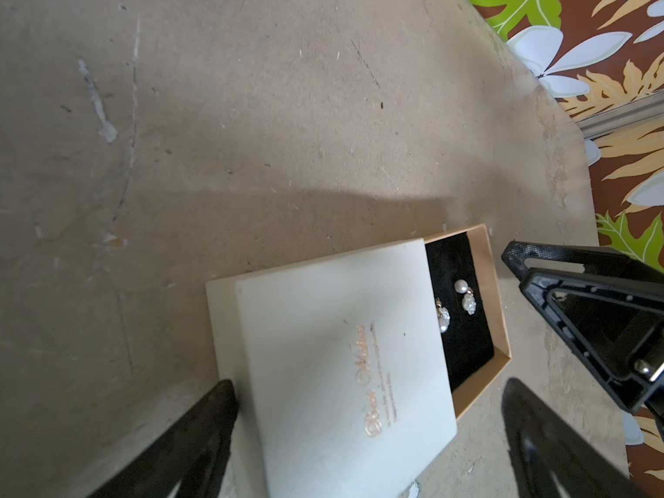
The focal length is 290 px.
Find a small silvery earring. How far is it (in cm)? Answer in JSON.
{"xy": [462, 287], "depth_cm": 18.5}
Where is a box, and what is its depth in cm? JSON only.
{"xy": [340, 369], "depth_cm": 10.6}
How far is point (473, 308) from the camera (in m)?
0.19
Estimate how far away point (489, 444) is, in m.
0.22
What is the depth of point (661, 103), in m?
0.54
